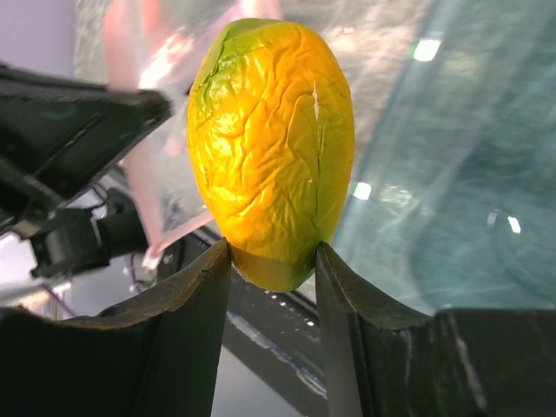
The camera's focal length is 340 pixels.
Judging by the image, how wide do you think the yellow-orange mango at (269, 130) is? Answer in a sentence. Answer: Side to side, the width of the yellow-orange mango at (269, 130) is about 59 mm.
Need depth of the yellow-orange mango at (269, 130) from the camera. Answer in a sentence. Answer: The yellow-orange mango at (269, 130) is at a depth of 106 mm.
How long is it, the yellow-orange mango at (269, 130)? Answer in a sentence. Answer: The maximum extent of the yellow-orange mango at (269, 130) is roughly 100 mm.
